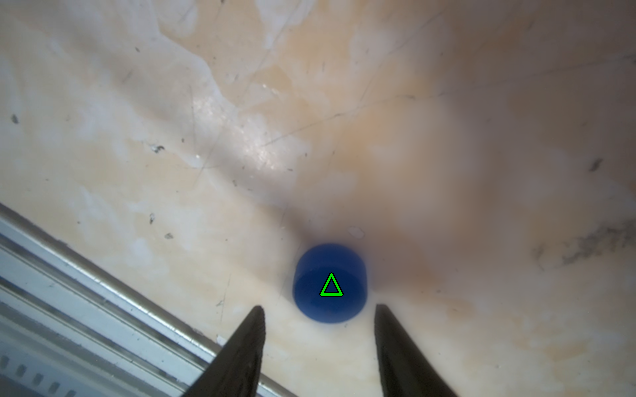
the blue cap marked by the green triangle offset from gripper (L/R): 0.004 meters to the right.
